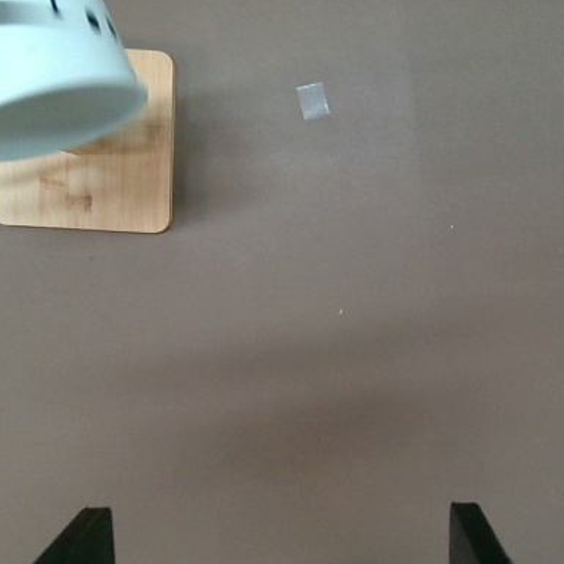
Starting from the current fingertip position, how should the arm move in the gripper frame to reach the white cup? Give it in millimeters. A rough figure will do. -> left: 107 mm, up: 166 mm, forward: 71 mm
